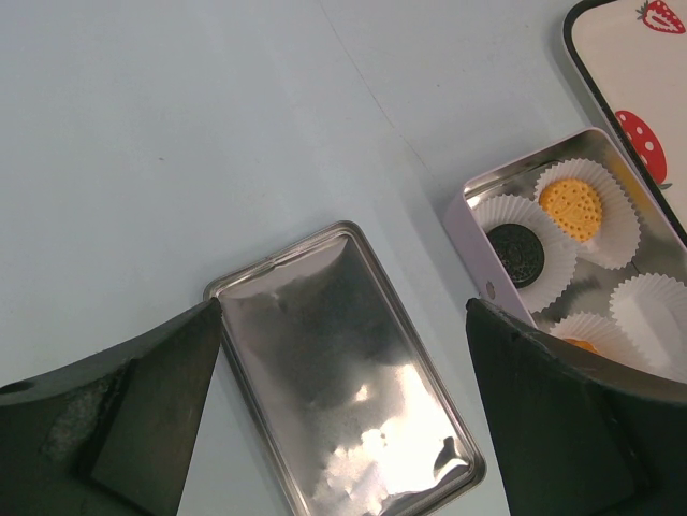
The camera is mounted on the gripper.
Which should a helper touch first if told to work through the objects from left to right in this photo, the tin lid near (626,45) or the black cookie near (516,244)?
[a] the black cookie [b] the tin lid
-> [a]
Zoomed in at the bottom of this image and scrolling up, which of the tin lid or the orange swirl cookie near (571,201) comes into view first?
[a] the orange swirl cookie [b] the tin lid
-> [a]
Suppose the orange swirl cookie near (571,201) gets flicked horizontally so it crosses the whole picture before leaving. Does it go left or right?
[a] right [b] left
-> [b]
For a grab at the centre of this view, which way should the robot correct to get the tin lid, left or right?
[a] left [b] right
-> [b]
